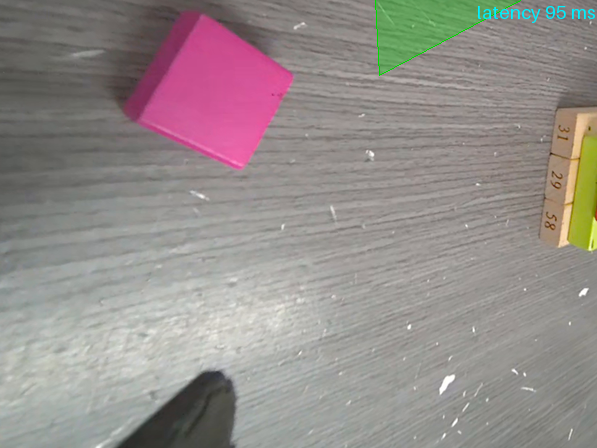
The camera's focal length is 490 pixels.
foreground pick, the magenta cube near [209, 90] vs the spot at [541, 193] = magenta cube near [209, 90]
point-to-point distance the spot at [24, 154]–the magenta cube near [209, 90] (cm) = 4.1
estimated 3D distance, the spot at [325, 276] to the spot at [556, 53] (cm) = 16.0
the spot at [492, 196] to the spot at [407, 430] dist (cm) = 11.1
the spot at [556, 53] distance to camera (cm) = 22.4
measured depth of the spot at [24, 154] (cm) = 13.8
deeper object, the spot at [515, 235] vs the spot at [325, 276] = spot at [515, 235]
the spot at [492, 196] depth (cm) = 23.0
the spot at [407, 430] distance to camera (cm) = 24.8
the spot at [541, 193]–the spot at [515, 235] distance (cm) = 2.9
